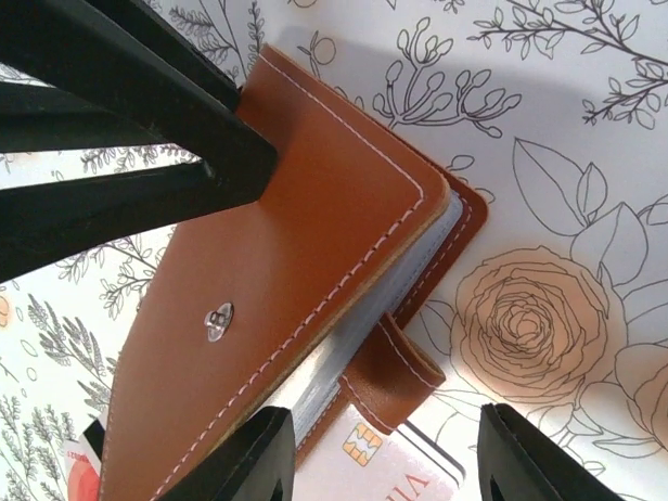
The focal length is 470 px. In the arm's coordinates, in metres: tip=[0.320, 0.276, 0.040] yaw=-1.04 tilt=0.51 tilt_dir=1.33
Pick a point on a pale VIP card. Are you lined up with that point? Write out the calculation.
Pale VIP card: pixel (372, 476)
Spot straight below the gripper: (418, 401)
Error right in the image ≈ -0.020 m
Error up in the image ≈ -0.032 m
Image right, in the arm's axes = (cos(yaw), sin(yaw)) = (cos(-1.04), sin(-1.04)) = (0.506, -0.862)
Image up, in the arm's axes = (-sin(yaw), cos(yaw)) = (0.862, 0.506)
Move = error right · image right + error up · image up = -0.020 · (0.506, -0.862) + (-0.032) · (0.862, 0.506) = (-0.038, 0.001) m
New position = tip + move = (0.320, 0.276) + (-0.038, 0.001) = (0.282, 0.277) m
Length of the move = √((-0.038)² + 0.001²) = 0.038 m
Lined up (within 0.02 m)? 0.038 ≥ 0.02, so no
